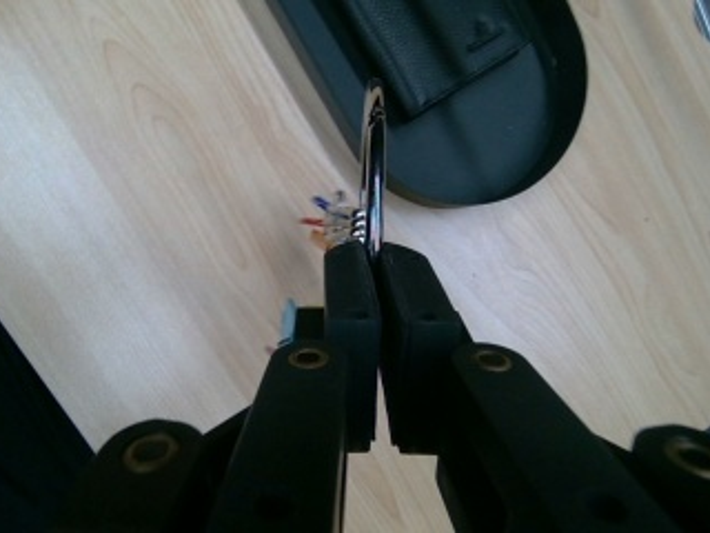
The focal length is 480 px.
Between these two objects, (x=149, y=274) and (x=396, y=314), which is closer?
(x=396, y=314)

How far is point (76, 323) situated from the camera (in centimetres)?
27.7

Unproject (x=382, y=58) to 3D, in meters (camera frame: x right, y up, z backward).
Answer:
(0.016, 0.124, -0.288)

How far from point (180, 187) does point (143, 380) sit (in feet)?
0.390

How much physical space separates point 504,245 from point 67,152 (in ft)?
0.915

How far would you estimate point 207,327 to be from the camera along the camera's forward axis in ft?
0.957

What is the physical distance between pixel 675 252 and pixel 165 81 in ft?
1.195

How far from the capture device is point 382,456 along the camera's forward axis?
317 millimetres

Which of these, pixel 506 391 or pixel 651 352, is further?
pixel 651 352

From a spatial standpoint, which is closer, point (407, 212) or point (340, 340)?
point (340, 340)

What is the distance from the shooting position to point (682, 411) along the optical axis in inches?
14.19

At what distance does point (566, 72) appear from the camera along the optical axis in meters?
0.311

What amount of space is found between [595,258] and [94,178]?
33.0 cm

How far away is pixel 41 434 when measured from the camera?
30.2 cm

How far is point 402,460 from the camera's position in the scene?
32.0 cm

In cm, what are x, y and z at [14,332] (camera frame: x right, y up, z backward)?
(-19.9, -3.8, -27.0)

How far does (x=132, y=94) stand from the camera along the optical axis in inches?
10.97
